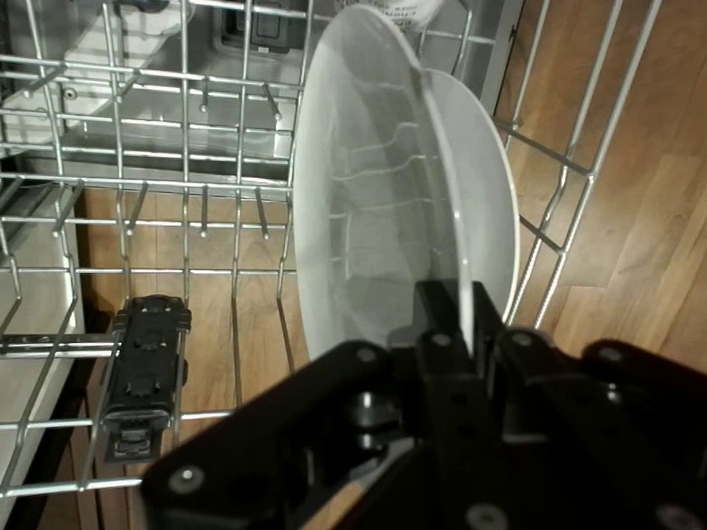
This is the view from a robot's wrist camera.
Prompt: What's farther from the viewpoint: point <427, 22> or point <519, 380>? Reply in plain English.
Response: It's point <427, 22>.

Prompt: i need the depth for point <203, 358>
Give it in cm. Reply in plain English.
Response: Roughly 126.8 centimeters.

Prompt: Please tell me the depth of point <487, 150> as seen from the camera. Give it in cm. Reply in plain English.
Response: About 29.2 centimeters from the camera.

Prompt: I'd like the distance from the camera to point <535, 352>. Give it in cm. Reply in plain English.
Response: Depth: 12.2 centimeters.

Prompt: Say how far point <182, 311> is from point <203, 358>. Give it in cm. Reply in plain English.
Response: About 86.2 centimeters, straight-line.

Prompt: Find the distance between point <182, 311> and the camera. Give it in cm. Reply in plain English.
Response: 45.1 centimeters, roughly.

